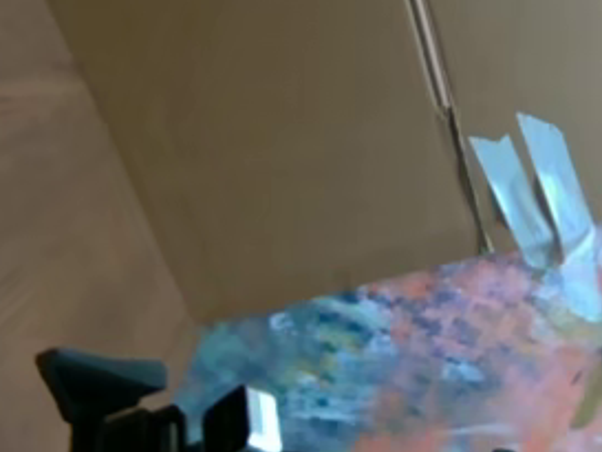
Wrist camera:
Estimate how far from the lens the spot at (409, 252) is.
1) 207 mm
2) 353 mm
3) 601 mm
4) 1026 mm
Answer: 4
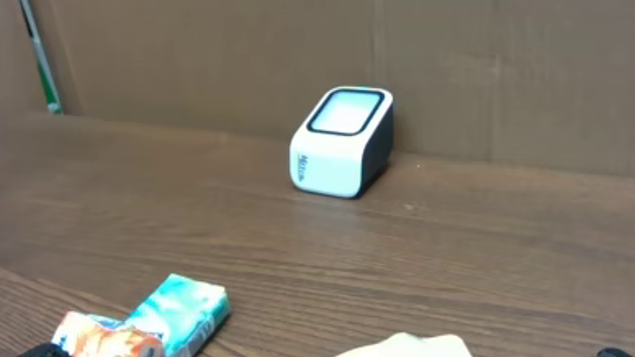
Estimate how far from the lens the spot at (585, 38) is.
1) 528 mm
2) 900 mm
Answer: 1
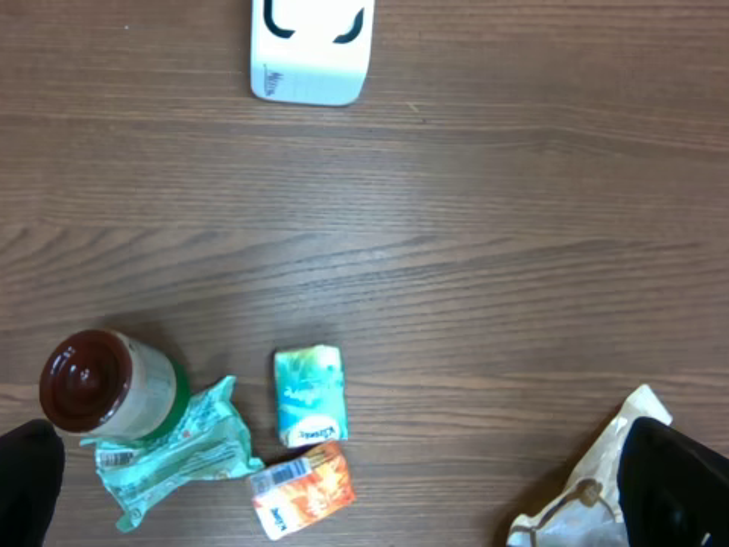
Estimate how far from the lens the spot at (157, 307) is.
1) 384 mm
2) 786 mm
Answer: 1
